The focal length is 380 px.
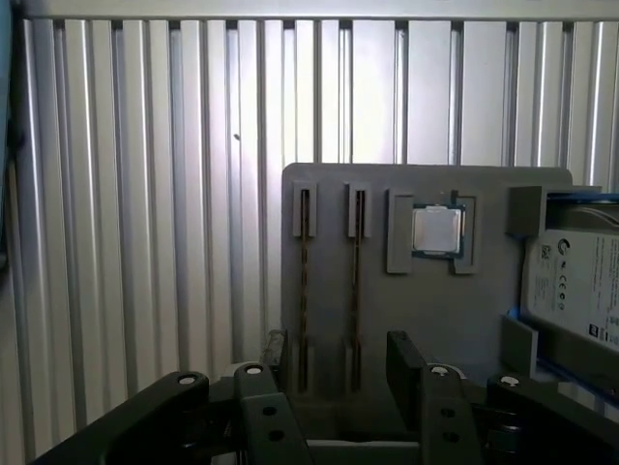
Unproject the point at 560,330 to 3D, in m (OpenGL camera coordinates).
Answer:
(0.152, -0.057, -0.229)

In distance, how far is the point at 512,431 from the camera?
3.90 inches

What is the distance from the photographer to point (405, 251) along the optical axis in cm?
26.2

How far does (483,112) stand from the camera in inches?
10.64

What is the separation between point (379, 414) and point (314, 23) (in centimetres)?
28.3

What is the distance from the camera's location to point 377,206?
10.42 inches

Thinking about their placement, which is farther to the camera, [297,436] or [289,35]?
[289,35]

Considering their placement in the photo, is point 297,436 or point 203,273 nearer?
point 297,436

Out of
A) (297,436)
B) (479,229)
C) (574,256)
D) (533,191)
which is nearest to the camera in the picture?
(297,436)

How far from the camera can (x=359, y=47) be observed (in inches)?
10.45

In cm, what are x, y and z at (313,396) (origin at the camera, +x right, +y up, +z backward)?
(0.3, -11.6, -27.8)

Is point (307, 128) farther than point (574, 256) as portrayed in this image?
Yes

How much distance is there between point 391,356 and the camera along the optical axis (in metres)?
0.14

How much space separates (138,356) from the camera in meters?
0.28

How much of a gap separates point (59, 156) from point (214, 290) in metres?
0.14

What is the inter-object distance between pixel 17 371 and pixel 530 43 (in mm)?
443

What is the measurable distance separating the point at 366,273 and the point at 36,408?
0.27 m

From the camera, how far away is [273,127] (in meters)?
0.27

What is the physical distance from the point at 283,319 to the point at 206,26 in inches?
8.34

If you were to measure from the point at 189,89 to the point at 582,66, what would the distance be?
0.917 ft

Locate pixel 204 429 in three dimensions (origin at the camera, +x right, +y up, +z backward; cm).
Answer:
(-2.8, -5.1, -10.0)

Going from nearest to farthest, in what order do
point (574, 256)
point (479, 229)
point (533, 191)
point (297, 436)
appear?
point (297, 436) < point (574, 256) < point (533, 191) < point (479, 229)

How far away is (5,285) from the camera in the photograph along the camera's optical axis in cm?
27.7
